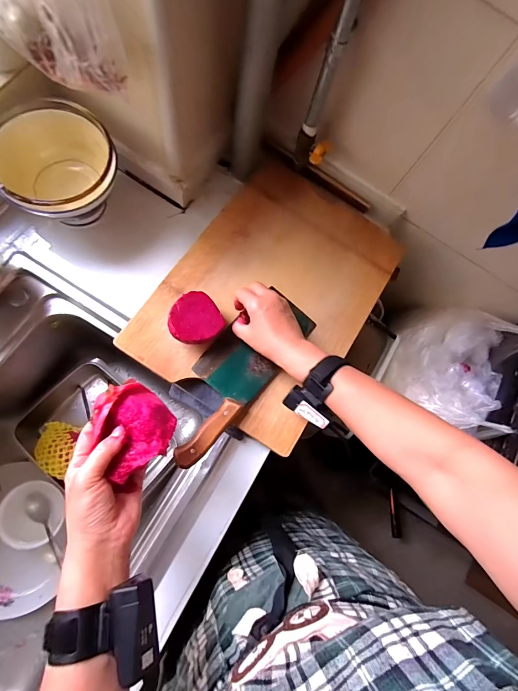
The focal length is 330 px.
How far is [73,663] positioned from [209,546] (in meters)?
0.243

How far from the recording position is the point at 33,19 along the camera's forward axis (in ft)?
1.042

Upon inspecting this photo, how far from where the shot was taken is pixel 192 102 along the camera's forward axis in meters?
0.482

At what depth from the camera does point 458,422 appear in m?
0.586

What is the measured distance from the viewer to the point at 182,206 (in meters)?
0.592

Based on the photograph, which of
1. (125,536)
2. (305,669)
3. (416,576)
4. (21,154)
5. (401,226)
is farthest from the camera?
(416,576)

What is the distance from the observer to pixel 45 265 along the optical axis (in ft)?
1.774

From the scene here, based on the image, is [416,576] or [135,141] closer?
[135,141]

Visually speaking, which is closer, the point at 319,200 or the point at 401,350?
the point at 319,200

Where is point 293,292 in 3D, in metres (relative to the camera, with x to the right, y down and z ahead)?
(0.059, -0.092, 0.567)

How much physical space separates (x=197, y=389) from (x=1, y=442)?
1.431 ft

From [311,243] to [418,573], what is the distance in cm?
118.8

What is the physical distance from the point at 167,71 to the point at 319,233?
1.041ft

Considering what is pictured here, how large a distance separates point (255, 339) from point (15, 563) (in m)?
0.604

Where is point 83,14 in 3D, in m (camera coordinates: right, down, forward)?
(-0.160, -0.302, 0.300)

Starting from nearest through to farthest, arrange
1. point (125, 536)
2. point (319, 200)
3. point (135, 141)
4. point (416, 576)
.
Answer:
point (125, 536) < point (135, 141) < point (319, 200) < point (416, 576)

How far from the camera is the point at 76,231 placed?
1.849 ft

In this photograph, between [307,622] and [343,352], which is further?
[343,352]

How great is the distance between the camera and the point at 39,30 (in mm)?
323

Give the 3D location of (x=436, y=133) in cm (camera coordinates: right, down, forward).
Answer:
(27.2, -32.5, 50.5)

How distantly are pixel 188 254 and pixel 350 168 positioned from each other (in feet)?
1.137

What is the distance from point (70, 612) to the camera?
28.5 cm

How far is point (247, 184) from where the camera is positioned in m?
0.597
